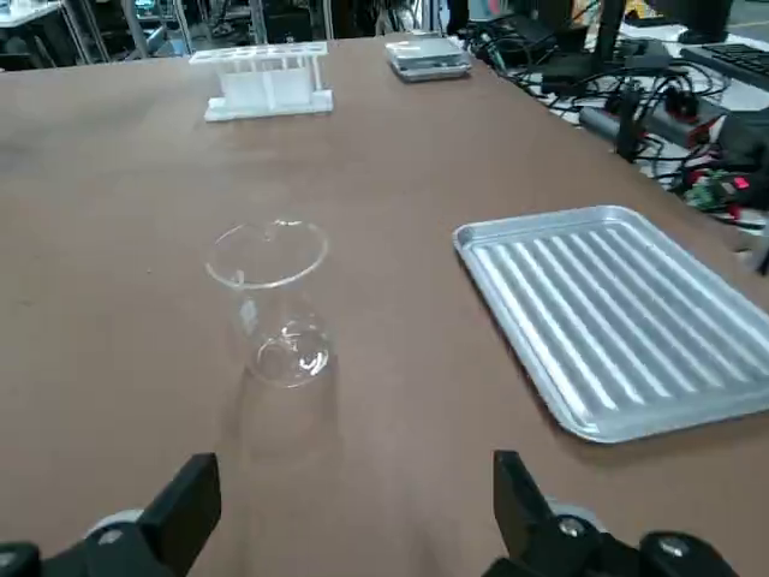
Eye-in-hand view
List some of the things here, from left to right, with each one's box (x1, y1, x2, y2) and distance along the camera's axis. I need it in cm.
white test tube rack: [190, 42, 333, 121], 79.9 cm
silver digital scale: [386, 36, 471, 82], 95.1 cm
silver metal tray: [454, 206, 769, 444], 36.2 cm
black keyboard: [680, 44, 769, 90], 89.3 cm

